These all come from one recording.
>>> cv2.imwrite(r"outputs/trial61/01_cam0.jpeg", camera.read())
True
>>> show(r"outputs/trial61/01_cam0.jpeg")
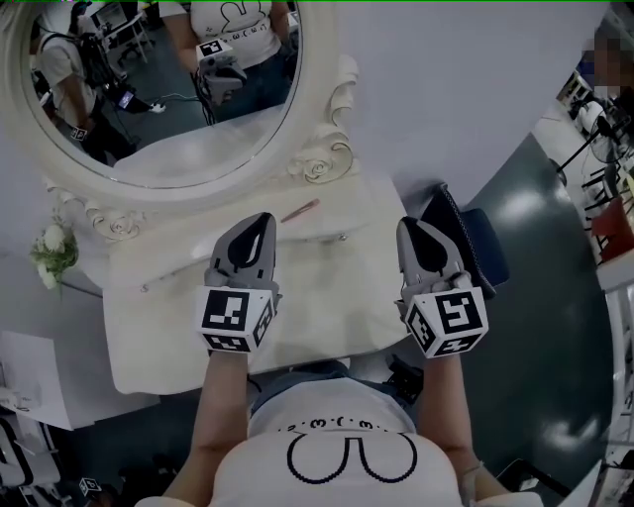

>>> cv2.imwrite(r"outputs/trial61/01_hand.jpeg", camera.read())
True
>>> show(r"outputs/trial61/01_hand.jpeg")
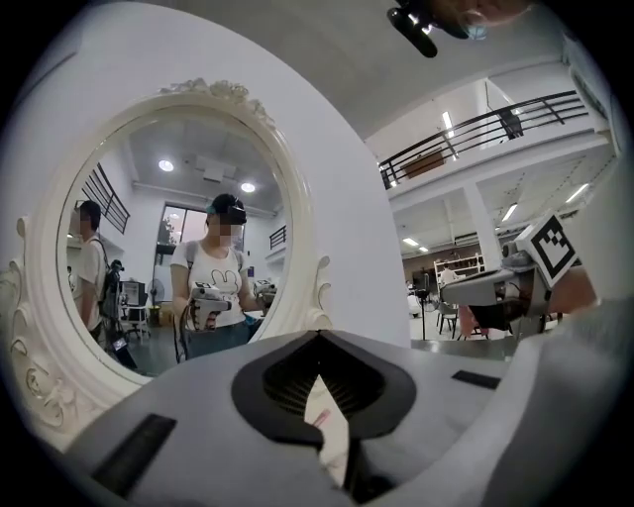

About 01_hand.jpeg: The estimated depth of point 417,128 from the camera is 123 inches.
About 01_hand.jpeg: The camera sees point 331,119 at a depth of 27 inches.
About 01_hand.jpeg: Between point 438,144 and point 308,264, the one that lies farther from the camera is point 438,144.
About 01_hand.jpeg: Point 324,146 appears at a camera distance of 20 inches.
